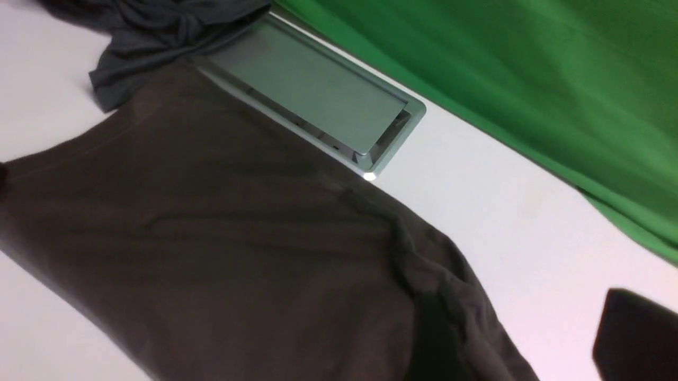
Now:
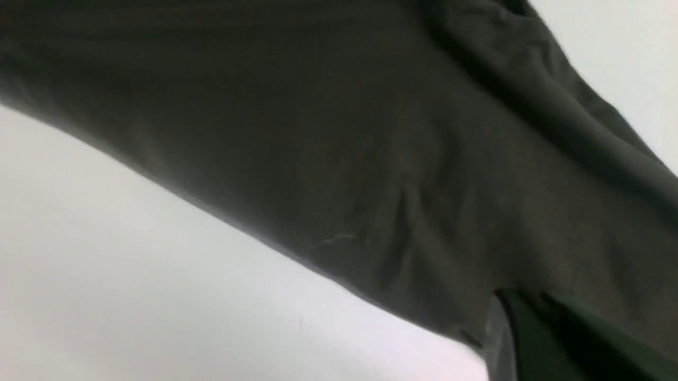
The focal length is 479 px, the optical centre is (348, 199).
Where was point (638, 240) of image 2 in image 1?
out of view
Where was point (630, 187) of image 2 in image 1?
out of view
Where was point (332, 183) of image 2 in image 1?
out of view
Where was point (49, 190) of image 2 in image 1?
[27, 358]
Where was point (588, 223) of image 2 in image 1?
out of view
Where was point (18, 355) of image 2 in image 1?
out of view
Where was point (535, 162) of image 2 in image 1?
out of view
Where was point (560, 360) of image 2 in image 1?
on the gripper
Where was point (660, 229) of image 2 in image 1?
out of view
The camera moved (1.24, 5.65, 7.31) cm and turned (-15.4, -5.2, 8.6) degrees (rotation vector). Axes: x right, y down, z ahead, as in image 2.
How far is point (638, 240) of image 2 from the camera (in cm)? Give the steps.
Match in image 1: out of view, so can't triangulate
Estimated depth: about 31.0 cm
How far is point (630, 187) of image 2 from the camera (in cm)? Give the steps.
Match in image 1: out of view, so can't triangulate
Estimated depth: about 31.3 cm
